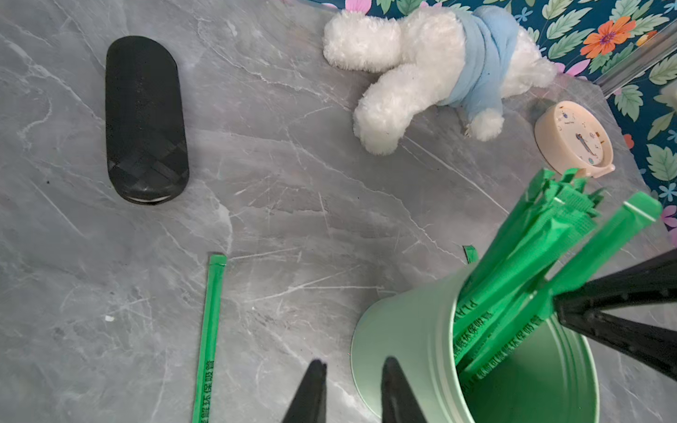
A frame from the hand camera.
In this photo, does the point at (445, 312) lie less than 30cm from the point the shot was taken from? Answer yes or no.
yes
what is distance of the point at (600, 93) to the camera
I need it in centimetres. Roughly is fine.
I'd estimate 62cm.
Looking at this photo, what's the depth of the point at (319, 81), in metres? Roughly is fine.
Depth: 0.41m.
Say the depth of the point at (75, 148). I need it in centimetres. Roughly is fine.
Somewhere near 29cm.
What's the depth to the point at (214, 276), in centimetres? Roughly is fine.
Its depth is about 28cm.
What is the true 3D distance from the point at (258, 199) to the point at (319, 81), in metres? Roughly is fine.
Somewhere around 0.18m.
